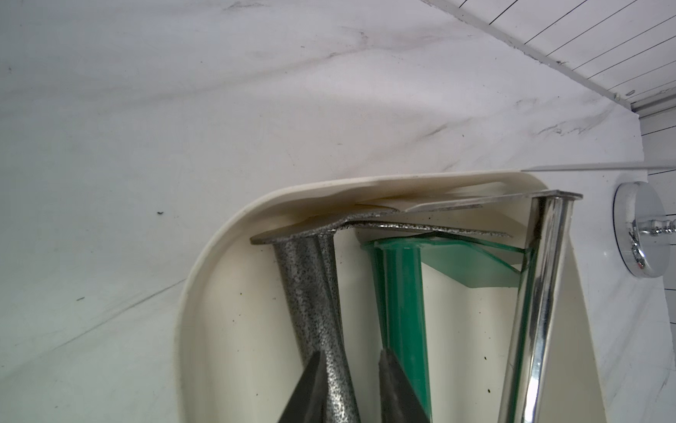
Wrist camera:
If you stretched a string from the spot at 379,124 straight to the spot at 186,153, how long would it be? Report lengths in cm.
14.9 cm
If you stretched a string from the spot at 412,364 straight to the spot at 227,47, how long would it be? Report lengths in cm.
22.5 cm
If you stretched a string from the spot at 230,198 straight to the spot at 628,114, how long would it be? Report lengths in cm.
71.2 cm
